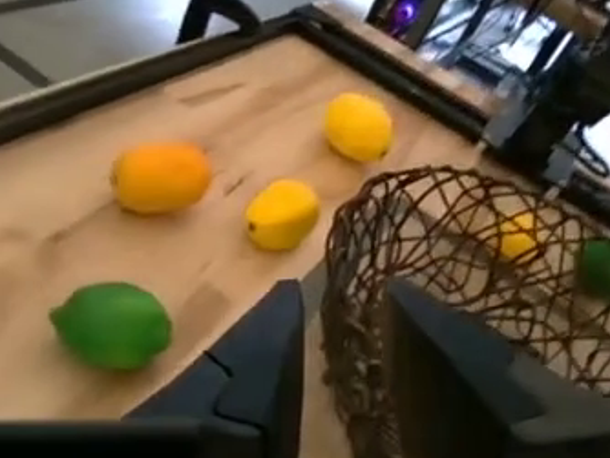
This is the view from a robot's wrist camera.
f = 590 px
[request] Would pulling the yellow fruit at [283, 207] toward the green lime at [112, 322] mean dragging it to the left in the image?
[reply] yes
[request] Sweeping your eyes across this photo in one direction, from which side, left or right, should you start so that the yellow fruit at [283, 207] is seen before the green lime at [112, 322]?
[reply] right
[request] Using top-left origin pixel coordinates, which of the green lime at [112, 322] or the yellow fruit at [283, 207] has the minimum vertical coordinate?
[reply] the yellow fruit
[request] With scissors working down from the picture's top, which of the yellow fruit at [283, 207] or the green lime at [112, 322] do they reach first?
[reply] the yellow fruit
